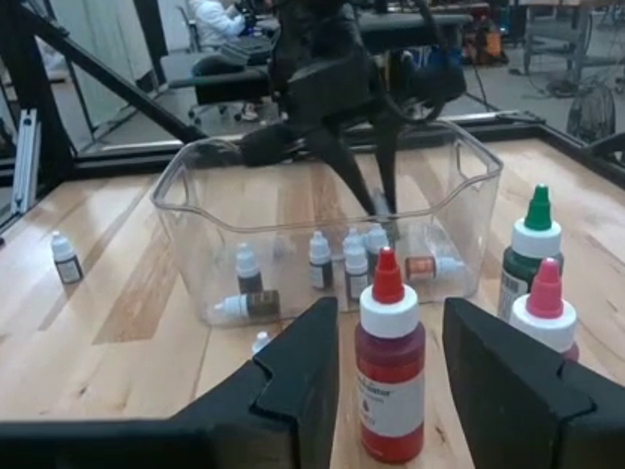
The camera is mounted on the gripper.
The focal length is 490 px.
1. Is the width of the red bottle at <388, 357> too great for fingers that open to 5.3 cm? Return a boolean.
false
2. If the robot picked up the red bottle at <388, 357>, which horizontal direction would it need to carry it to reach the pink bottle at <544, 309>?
right
